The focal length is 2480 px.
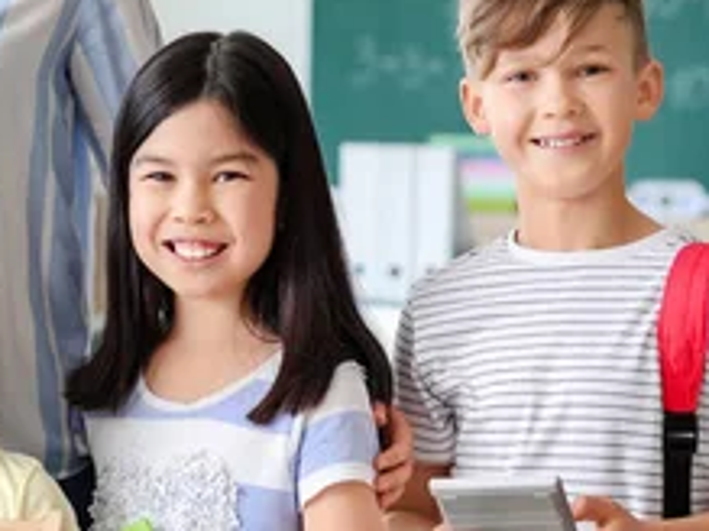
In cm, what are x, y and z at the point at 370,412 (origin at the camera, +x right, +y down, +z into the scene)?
(1, 12, 212)

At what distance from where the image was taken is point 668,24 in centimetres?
748

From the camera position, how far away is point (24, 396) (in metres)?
2.19

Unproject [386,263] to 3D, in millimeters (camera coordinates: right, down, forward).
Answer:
(77, -4, 6024)

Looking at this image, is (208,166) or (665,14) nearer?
(208,166)

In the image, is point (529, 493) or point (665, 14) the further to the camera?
point (665, 14)

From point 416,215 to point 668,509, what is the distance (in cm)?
384

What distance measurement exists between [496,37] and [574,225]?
18 cm

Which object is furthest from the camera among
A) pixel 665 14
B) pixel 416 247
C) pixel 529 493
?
pixel 665 14

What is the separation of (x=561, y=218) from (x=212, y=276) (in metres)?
0.33

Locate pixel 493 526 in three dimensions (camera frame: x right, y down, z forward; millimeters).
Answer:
(109, 206, 1999)

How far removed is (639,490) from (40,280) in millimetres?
553

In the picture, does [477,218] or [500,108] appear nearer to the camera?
[500,108]

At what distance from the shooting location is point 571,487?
7.12ft

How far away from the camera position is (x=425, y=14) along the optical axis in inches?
296

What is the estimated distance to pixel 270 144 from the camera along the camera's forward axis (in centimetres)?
215

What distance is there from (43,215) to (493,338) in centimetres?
41

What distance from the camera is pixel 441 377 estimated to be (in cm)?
224

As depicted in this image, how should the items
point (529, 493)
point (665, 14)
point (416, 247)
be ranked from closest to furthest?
point (529, 493)
point (416, 247)
point (665, 14)

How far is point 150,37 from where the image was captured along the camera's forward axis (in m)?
2.27

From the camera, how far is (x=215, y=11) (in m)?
7.63

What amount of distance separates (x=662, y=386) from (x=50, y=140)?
579 millimetres

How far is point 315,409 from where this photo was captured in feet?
6.88
